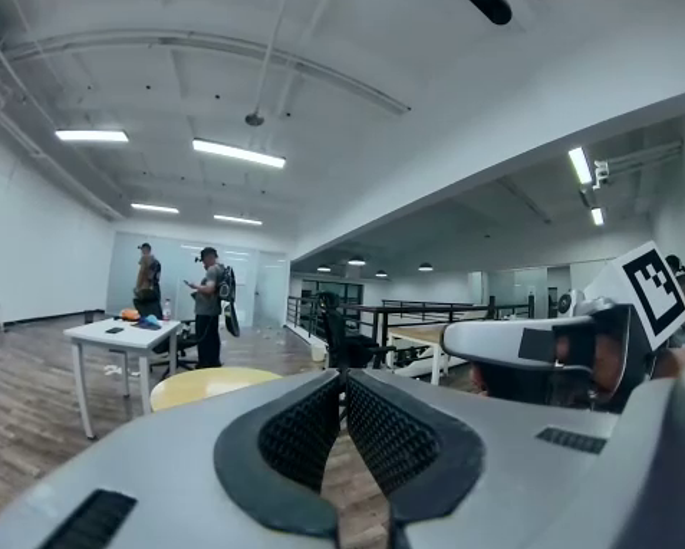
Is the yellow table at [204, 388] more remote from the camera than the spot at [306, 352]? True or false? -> false
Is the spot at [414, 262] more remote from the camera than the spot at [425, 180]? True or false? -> true
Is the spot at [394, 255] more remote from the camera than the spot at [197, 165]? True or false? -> true
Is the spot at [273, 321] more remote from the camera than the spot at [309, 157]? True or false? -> true
